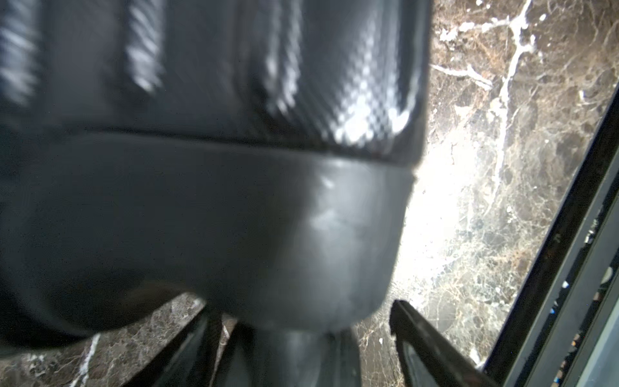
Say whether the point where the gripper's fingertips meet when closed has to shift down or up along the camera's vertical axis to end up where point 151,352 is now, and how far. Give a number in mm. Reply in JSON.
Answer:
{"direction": "down", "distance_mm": 128}

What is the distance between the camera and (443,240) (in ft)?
0.76

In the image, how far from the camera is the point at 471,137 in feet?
0.76

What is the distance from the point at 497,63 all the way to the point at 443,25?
69mm

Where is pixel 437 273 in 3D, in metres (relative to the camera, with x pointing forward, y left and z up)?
(0.230, -0.141, -0.085)

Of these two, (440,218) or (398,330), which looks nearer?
(398,330)

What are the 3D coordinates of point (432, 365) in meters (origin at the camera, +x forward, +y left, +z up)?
(0.068, -0.040, -0.052)

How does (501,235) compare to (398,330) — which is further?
(501,235)

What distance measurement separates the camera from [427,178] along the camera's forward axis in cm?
23.4

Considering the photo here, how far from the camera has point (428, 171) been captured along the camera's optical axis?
0.23 meters

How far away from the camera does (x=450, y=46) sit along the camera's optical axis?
0.776ft

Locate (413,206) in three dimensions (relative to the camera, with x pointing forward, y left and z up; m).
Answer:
(0.234, -0.117, -0.018)

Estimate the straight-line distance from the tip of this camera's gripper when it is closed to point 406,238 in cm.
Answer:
17.6

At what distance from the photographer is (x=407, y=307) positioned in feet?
0.28

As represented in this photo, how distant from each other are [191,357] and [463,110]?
0.29 meters

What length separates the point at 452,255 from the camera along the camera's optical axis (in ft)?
0.75

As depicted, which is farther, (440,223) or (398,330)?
(440,223)

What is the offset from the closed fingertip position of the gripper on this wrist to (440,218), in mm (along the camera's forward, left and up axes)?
(137, -144, 20)

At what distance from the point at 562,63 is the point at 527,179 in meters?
0.12

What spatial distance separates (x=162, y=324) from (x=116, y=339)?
5.8 centimetres

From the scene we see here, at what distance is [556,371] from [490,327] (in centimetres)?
7.4

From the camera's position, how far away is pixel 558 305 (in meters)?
0.22

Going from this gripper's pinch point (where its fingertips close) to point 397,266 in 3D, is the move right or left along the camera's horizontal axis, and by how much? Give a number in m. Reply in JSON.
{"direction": "right", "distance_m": 0.099}

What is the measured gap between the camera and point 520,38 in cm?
23.2

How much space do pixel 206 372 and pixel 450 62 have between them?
315 mm
